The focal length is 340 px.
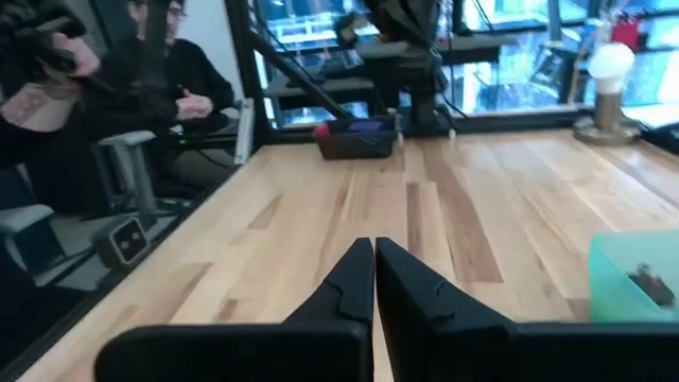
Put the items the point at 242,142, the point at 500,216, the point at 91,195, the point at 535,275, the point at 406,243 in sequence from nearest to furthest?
the point at 535,275, the point at 406,243, the point at 500,216, the point at 242,142, the point at 91,195

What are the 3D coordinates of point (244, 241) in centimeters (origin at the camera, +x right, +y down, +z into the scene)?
(-12.8, 6.3, 43.0)

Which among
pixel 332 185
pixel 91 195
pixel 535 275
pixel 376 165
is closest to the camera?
pixel 535 275

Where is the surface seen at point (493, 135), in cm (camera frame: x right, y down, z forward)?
(29.5, -11.1, 68.6)

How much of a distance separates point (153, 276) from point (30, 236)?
2.08 m

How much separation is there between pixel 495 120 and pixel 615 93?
8.10 inches

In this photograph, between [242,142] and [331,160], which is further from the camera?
[242,142]

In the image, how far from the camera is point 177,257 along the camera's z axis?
0.41 meters

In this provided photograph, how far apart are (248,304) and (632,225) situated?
421mm

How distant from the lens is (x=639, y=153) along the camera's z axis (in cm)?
54.3

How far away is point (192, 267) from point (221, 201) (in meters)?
0.17

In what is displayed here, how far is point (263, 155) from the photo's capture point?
28.28 inches

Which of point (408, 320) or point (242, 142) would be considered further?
point (242, 142)

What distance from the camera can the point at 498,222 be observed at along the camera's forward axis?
0.41 m

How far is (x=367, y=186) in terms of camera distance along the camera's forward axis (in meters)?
0.54

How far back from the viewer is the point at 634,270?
0.26 meters

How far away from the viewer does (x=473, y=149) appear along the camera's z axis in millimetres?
633

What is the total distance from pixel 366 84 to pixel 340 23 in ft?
2.06

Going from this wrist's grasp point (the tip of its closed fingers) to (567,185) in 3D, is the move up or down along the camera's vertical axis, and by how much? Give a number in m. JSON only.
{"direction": "up", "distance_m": 0.026}

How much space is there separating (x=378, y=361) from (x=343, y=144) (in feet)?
1.41

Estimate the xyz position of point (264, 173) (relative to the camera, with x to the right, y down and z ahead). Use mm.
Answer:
(-151, -32, 632)

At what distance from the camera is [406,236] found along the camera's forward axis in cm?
40.6

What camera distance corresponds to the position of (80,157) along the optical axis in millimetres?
2362

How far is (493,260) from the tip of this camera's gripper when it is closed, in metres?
0.28

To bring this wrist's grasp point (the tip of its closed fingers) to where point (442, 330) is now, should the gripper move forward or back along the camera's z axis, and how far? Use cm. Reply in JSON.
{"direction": "back", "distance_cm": 5.4}

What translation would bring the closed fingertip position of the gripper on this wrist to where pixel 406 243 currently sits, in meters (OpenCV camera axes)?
(0.058, 0.041, 0.282)

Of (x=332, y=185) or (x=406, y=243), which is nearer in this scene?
(x=406, y=243)
